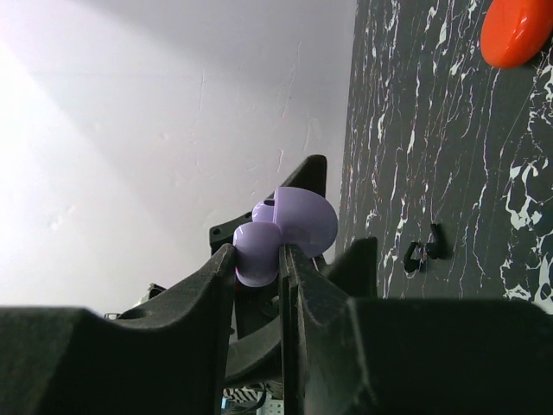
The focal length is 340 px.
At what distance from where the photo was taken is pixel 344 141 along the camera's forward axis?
786 mm

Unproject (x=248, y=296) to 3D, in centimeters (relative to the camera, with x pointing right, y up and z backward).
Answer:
(-2.3, -6.9, -27.1)

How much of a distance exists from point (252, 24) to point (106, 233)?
60.4 centimetres

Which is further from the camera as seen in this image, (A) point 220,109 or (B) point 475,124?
(A) point 220,109

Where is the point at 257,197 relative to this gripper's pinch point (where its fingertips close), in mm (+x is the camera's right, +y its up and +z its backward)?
(-40, 49, -675)

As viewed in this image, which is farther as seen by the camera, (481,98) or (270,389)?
(270,389)

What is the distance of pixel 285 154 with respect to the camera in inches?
31.23

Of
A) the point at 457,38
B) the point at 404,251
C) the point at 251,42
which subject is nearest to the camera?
the point at 457,38

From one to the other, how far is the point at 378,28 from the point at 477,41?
306 millimetres

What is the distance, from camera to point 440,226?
12.10 inches

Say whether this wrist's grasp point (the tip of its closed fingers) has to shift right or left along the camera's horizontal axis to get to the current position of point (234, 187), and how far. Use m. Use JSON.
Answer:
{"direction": "left", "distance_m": 0.094}

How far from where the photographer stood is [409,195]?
38.1cm

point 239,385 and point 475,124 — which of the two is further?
point 475,124

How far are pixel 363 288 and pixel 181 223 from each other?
71.4 cm

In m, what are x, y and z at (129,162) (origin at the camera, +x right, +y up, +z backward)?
(-0.350, 0.113, -0.801)

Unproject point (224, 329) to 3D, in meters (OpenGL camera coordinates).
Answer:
(-0.017, -0.038, -0.107)

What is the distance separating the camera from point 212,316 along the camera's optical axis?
0.276 ft

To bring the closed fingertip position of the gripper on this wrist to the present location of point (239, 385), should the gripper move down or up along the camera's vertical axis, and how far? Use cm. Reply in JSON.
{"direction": "down", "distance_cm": 8.7}

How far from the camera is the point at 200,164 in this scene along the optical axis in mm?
802

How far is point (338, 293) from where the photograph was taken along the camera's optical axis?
9.0cm

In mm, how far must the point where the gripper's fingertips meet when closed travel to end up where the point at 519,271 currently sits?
167

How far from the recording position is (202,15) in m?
0.707

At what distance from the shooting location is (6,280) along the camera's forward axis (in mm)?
896

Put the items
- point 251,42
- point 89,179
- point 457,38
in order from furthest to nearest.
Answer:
point 89,179 > point 251,42 > point 457,38

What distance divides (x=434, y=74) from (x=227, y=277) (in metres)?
0.315

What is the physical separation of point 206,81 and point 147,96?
0.137 metres

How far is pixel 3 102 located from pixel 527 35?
959 mm
